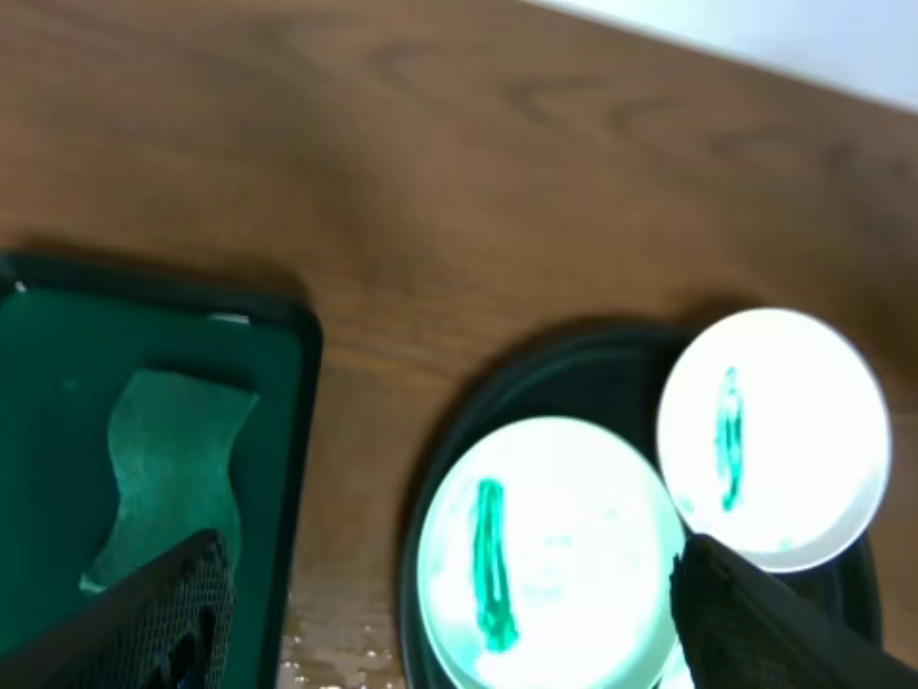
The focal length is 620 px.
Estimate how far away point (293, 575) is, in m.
0.359
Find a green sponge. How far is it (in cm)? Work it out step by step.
Pixel: (178, 414)
Opposite edges: (117, 480), (233, 501)
Size in the image = sqrt((233 - 117)**2 + (501 - 480)**2) = 118 px
Actual size ~ 6.0 cm
Distance from the camera = focal length * actual size / size in the image = 620 * 6.0 / 118 = 31.5 cm
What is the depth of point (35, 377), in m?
0.343
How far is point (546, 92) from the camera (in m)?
0.513
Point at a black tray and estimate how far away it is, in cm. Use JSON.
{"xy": [591, 376], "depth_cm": 45.0}
